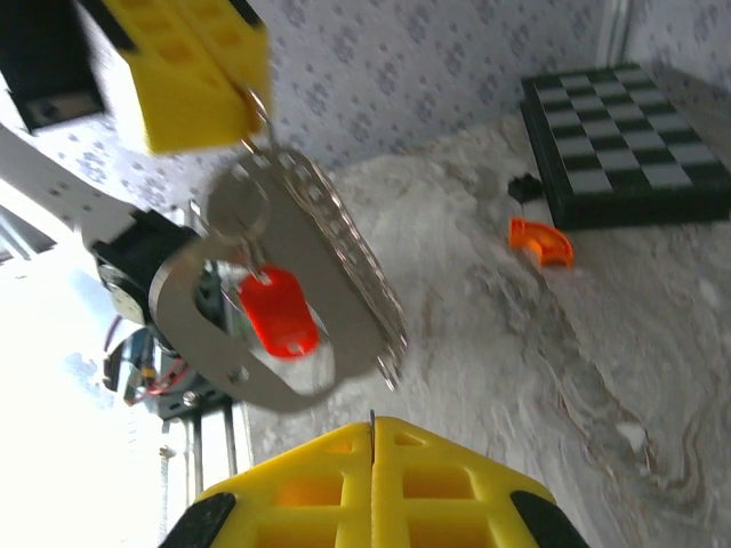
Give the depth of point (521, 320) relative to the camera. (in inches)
17.1

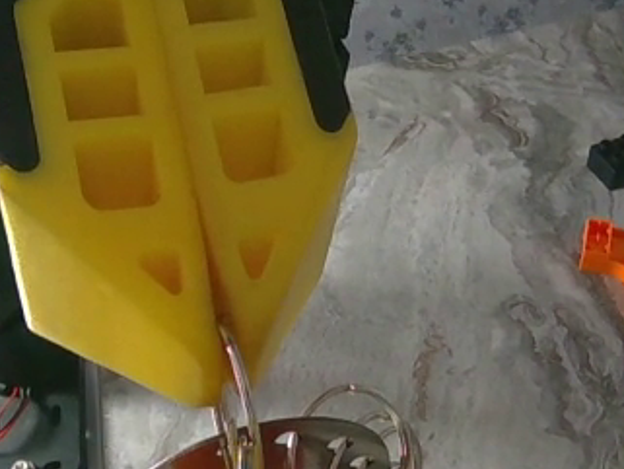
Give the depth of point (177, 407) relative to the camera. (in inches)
18.3

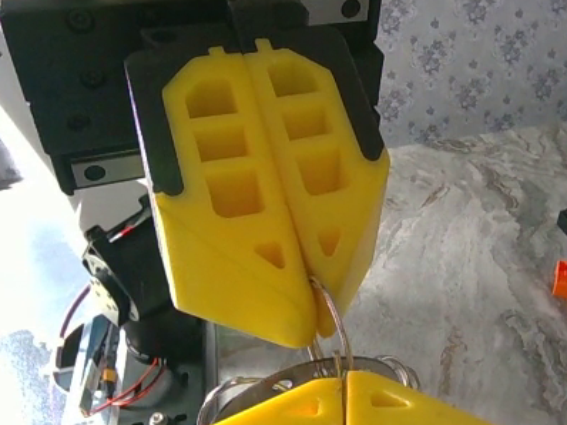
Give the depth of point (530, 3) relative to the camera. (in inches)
27.2

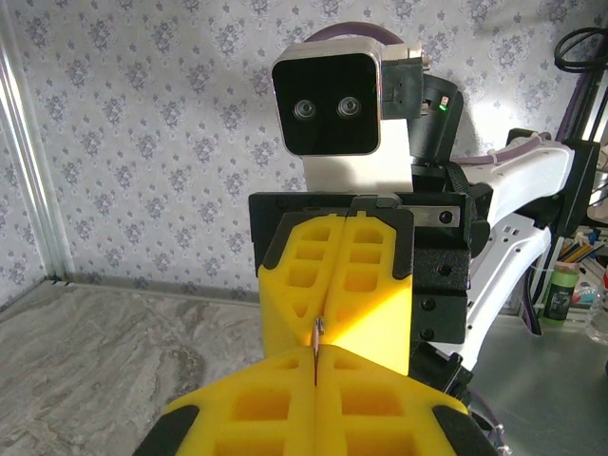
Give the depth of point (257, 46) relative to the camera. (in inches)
24.9

